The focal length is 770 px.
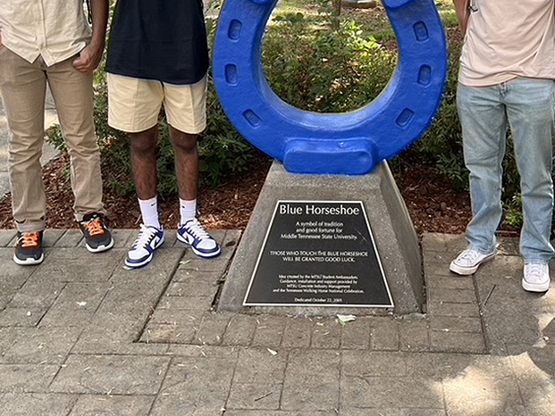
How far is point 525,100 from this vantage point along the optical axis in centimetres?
316

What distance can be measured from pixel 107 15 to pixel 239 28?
658 mm

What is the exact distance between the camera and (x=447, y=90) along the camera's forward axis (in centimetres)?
474

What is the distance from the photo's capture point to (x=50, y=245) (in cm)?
416

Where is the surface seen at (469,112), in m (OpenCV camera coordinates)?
(0.85, -0.42, 3.35)

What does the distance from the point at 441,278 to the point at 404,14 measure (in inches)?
50.4

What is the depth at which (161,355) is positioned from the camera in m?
3.18

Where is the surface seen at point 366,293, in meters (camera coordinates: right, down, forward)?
(0.40, 0.37, 3.44)

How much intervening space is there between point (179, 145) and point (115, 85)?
42 cm

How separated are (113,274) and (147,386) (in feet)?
3.09

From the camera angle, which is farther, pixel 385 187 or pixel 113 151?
pixel 113 151

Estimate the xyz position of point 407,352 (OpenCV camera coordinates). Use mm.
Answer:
(526, 576, 3126)

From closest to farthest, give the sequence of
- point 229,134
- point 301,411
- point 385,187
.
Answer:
point 301,411, point 385,187, point 229,134

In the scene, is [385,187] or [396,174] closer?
[385,187]

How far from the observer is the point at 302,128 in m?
3.46

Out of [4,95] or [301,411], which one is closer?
[301,411]

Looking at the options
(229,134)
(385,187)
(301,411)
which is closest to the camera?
(301,411)

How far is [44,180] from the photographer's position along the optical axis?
5.10m

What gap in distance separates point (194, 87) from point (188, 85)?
0.14 ft

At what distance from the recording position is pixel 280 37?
5349 mm

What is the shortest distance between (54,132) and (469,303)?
2.90 meters

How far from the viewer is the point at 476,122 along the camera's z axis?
3.35 m

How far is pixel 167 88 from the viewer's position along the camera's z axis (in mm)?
3678
